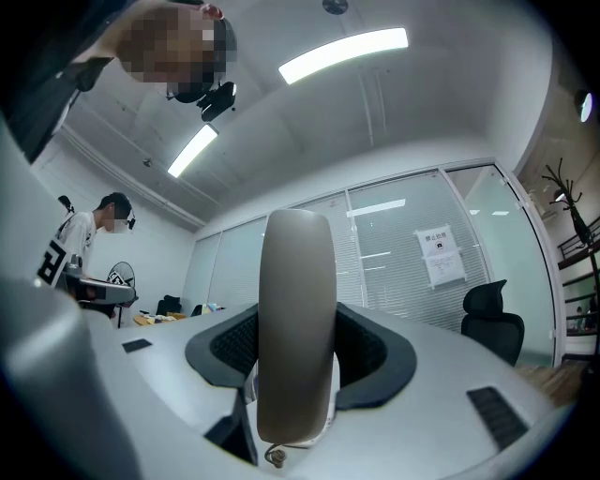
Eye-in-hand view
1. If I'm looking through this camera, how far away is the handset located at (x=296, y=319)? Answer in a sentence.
It's about 0.07 metres away.
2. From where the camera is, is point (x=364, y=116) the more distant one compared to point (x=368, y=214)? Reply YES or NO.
YES
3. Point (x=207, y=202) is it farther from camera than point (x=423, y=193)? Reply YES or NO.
YES
